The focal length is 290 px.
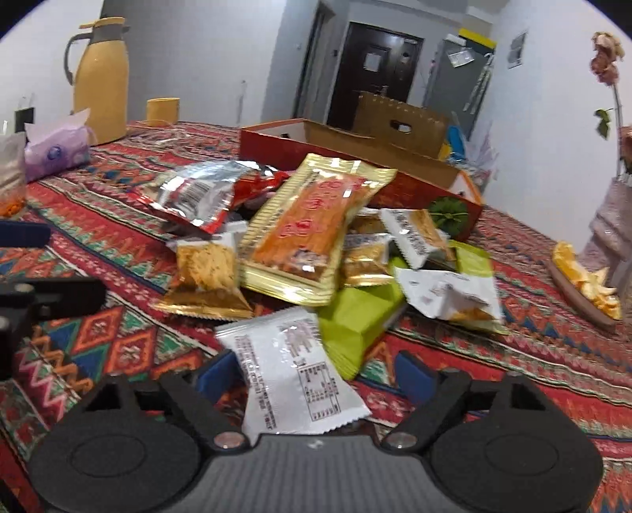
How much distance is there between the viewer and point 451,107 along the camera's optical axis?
90.01 inches

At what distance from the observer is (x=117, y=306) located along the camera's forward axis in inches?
6.72

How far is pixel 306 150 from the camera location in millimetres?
332

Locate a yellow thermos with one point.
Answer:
(101,79)

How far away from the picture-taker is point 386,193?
1.082 feet

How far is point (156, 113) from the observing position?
60.0 cm

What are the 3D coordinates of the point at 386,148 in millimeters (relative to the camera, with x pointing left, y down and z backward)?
(-128, -256, -497)

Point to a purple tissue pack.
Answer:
(56, 152)

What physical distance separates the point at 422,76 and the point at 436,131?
3665 millimetres

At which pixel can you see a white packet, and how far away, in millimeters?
[293,367], 146 millimeters

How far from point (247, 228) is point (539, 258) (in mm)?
499

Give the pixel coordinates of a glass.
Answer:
(9, 174)

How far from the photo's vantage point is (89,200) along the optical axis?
10.69 inches

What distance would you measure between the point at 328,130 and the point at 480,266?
1.301 feet

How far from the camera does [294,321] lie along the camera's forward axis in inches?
6.73

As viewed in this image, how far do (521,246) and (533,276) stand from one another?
0.114 metres

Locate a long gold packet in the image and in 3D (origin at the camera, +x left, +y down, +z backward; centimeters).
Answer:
(311,233), at (0.4, -4.0, -22.2)

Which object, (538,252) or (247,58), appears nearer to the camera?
(538,252)

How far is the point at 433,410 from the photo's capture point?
0.221 feet

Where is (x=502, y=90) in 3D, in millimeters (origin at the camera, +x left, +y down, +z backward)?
(-1444, -1523, -1570)

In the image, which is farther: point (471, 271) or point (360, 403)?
point (471, 271)

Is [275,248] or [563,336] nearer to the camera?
[275,248]
